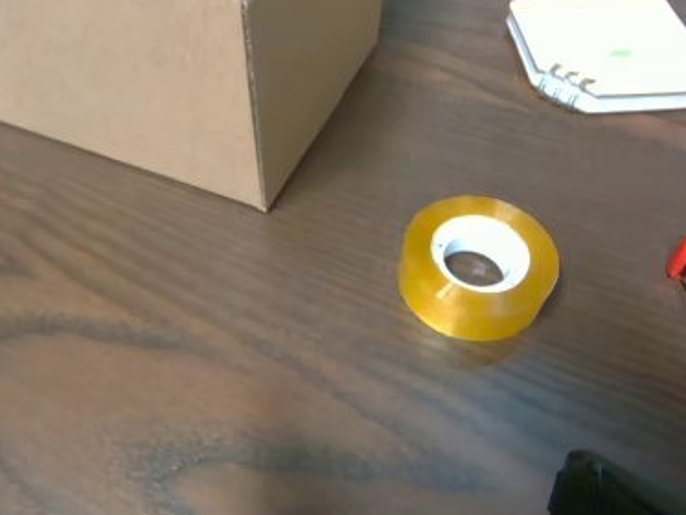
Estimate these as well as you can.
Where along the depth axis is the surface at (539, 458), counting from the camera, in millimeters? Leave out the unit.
203

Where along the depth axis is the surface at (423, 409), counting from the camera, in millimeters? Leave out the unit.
212

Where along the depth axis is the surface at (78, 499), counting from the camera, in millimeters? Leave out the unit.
186

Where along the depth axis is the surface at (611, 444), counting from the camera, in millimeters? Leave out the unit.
207

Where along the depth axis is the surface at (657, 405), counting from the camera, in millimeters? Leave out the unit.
216

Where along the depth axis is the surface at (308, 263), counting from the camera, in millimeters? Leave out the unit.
246

